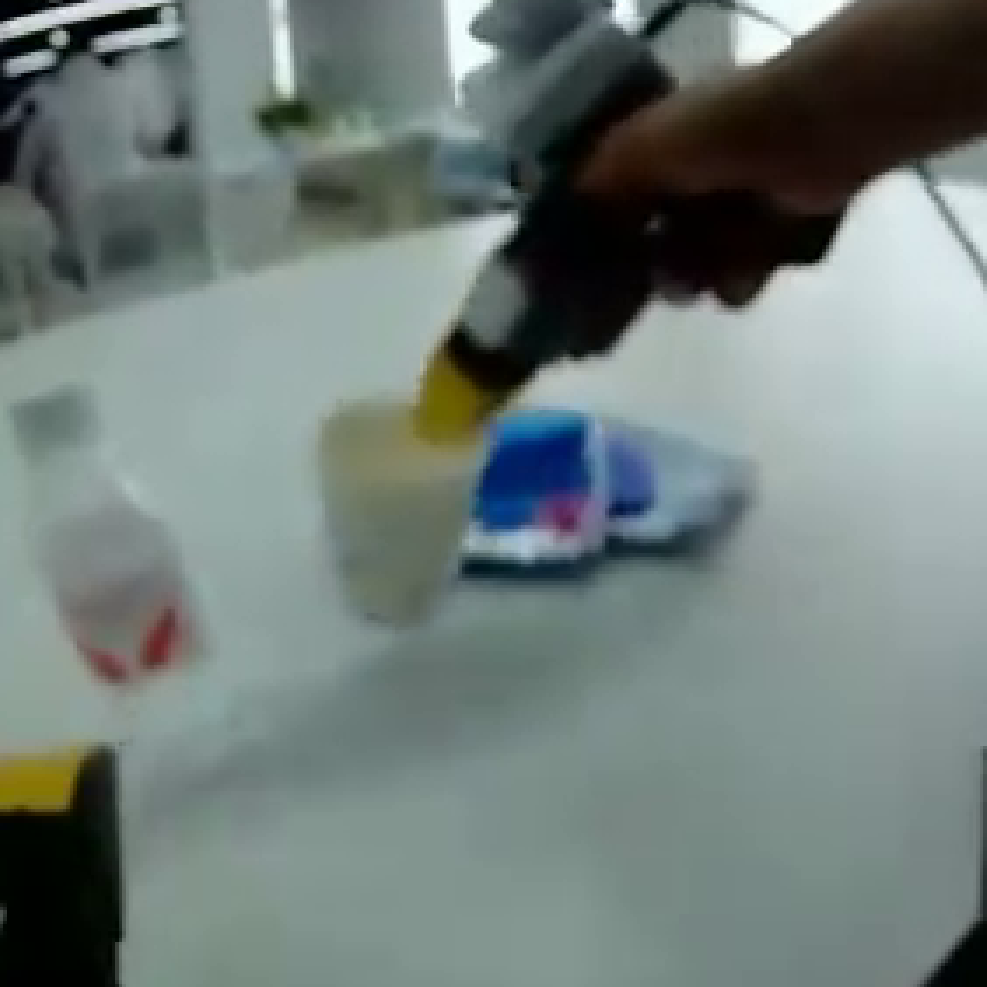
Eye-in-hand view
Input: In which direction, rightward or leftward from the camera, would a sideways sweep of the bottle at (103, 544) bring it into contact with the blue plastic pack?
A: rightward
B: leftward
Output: A
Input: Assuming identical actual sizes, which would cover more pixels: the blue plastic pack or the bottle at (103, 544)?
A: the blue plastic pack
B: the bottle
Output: B
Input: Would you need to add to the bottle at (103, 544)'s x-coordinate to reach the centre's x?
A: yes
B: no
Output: A
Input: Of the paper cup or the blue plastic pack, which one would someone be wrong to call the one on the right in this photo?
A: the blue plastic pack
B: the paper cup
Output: B
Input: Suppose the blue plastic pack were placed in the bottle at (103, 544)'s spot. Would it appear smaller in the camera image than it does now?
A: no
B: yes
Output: A
